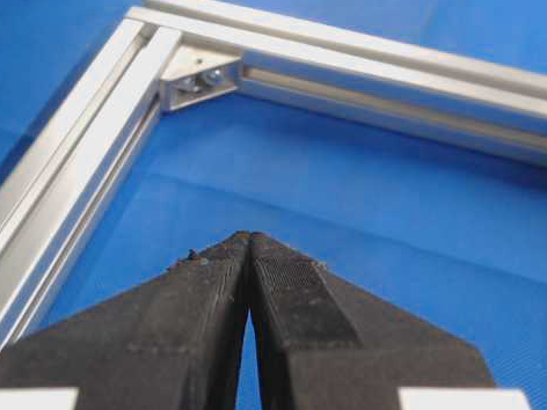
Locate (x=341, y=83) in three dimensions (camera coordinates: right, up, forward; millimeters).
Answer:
(29, 52, 321)

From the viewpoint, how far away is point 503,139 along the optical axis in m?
0.319

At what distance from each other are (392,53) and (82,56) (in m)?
0.143

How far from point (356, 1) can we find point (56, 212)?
226mm

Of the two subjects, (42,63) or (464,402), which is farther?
(42,63)

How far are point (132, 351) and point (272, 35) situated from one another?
0.267 meters

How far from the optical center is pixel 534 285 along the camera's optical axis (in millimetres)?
282

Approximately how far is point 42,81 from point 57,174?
3.57 inches

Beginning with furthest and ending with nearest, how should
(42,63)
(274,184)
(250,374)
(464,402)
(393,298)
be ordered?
(42,63), (274,184), (393,298), (250,374), (464,402)

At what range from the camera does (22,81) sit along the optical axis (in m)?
0.329

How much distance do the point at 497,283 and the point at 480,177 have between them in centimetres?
5.6

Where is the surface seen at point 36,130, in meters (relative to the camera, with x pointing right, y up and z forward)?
(-0.100, 0.032, 0.308)

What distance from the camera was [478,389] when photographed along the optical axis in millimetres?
71

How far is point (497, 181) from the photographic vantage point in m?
0.317

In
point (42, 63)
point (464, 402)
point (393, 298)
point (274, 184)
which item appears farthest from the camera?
point (42, 63)

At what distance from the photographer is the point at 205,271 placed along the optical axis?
117mm

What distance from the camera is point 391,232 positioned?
29.2cm

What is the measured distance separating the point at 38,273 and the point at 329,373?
176mm

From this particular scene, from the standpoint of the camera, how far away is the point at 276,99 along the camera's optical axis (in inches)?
13.04

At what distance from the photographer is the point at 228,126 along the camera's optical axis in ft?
1.058

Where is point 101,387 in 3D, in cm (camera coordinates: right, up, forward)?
(-1.7, -1.8, 7.1)

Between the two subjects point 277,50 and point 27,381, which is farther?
point 277,50

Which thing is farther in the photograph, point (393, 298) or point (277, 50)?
point (277, 50)
